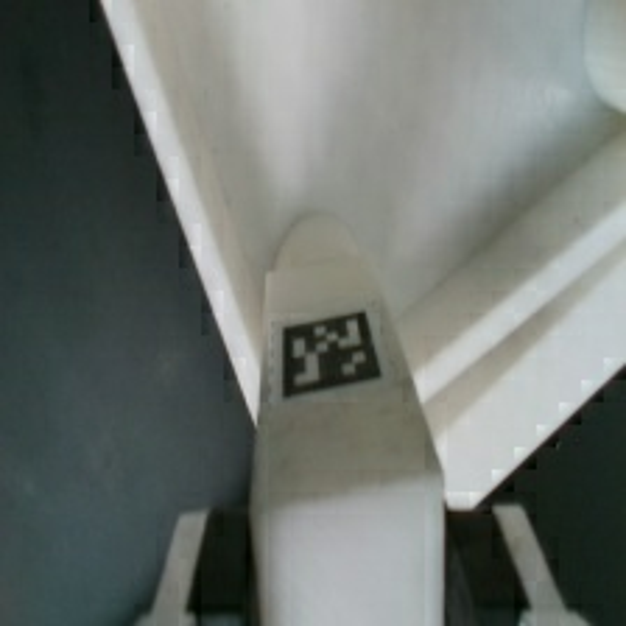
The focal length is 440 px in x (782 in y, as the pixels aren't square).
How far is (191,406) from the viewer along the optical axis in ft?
0.536

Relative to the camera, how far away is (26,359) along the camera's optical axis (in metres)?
0.155

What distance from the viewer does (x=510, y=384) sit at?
140mm

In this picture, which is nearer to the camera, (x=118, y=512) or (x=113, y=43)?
(x=113, y=43)

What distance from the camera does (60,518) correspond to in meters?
0.169

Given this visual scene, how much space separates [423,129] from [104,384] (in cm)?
12.2

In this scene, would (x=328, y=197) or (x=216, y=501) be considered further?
(x=216, y=501)

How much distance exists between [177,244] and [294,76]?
5.1 cm

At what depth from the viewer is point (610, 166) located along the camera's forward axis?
14.3 cm

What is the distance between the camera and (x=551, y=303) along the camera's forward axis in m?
0.136

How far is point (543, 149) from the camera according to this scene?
5.91 inches

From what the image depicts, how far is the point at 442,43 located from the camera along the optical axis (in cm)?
14.1

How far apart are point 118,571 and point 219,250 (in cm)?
10.0

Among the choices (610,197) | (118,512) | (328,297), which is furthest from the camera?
(118,512)

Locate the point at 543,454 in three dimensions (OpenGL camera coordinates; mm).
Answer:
(91, -33, -178)

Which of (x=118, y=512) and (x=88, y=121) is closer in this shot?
(x=88, y=121)

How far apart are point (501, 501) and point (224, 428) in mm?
113

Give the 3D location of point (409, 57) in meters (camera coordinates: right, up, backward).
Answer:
(0.029, 0.045, -0.141)

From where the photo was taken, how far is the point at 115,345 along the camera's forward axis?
6.15 inches

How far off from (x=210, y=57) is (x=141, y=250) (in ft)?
0.145

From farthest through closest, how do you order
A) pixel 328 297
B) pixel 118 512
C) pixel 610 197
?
pixel 118 512, pixel 610 197, pixel 328 297

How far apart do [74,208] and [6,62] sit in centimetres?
3.0

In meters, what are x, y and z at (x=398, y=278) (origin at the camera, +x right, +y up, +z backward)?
(0.029, 0.006, -0.156)
